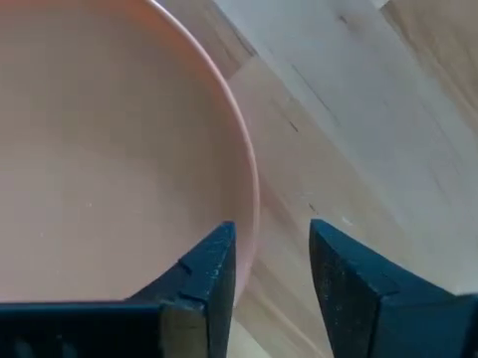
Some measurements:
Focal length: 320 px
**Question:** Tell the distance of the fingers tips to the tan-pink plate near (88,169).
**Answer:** Roughly 0.097 meters

